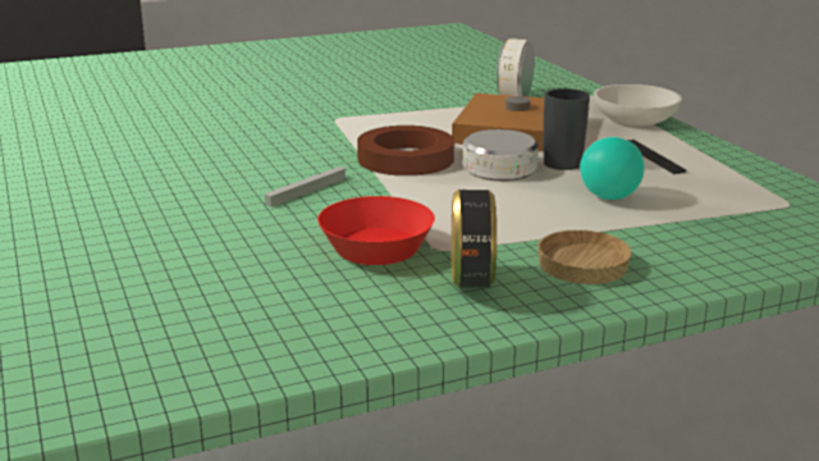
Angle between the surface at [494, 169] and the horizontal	90°
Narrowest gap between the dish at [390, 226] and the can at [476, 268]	0.022 meters
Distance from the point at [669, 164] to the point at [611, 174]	0.160 meters
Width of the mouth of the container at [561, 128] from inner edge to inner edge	0.044 meters
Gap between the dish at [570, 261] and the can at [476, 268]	0.045 meters
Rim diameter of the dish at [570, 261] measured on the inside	0.080 meters
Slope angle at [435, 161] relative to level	90°
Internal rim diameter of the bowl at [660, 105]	0.106 meters
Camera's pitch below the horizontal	24°
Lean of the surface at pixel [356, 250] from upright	28°
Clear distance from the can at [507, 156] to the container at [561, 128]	0.010 meters
